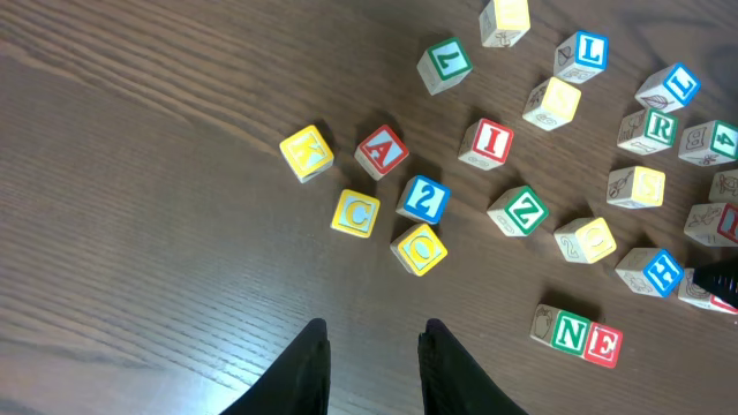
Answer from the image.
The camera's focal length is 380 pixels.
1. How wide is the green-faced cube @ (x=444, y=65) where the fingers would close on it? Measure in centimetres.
About 4 cm.
